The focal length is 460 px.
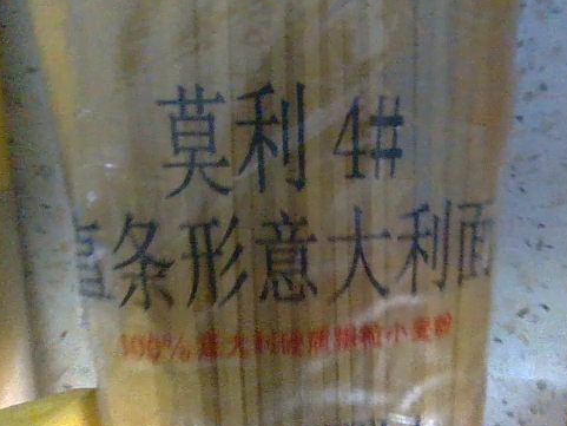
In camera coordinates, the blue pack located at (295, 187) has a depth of 66 mm.
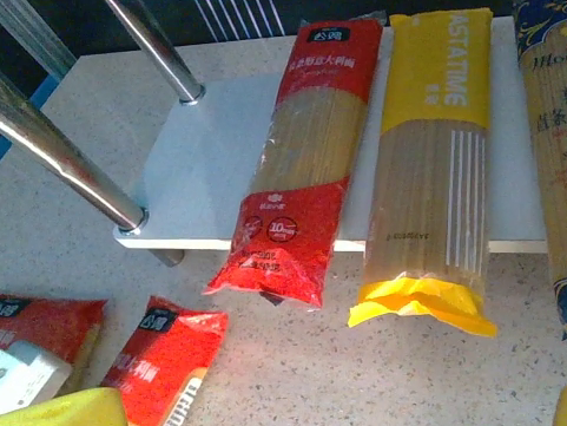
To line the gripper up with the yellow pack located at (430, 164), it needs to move 64 mm right.
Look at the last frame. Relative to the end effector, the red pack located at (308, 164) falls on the left.
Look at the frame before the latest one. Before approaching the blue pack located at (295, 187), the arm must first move 7 mm left and 50 mm up.
